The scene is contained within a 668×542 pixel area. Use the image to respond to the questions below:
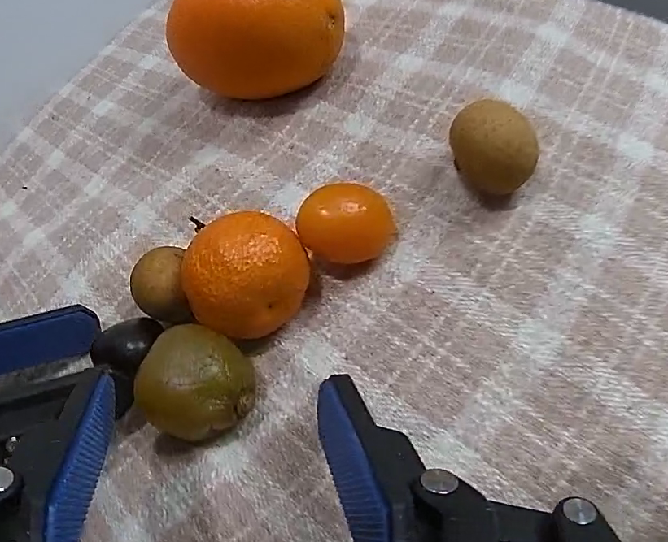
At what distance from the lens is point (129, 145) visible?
221 mm

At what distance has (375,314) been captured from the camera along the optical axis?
14.6 cm

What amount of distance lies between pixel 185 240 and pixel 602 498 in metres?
0.16

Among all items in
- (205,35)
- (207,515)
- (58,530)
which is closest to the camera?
(58,530)

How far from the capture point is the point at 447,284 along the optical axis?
0.14 m

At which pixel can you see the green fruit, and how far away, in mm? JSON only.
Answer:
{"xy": [196, 383], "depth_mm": 125}

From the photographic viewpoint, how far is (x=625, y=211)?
0.14 metres

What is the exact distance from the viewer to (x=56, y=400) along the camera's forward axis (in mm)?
117

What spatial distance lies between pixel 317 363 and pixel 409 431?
0.112 feet

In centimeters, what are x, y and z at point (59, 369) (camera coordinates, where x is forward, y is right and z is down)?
(16.5, -10.1, 3.8)

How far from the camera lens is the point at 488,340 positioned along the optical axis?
5.23 inches

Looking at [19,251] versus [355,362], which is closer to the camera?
[355,362]

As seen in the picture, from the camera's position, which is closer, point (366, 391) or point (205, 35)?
point (366, 391)

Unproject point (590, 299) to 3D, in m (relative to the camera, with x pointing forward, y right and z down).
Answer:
(0.129, 0.074, 0.008)

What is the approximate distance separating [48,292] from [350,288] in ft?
0.42

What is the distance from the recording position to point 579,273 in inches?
5.26

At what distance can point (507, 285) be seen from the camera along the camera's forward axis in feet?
0.46

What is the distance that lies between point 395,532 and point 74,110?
281 mm
